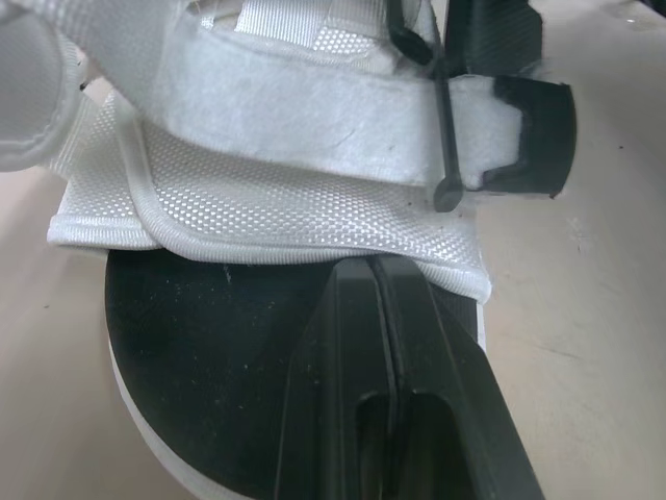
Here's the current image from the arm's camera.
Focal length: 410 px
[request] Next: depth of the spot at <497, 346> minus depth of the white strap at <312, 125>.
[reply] 2.0 cm.
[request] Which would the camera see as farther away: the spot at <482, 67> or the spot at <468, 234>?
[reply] The spot at <468, 234>.
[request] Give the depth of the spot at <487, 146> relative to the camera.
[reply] 7.8 cm.
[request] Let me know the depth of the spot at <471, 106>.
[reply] 7.7 cm.
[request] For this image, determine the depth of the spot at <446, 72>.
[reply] 7.9 cm.
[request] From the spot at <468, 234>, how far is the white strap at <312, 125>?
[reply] 4.3 cm.
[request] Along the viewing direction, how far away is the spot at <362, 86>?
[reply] 8.0 cm.
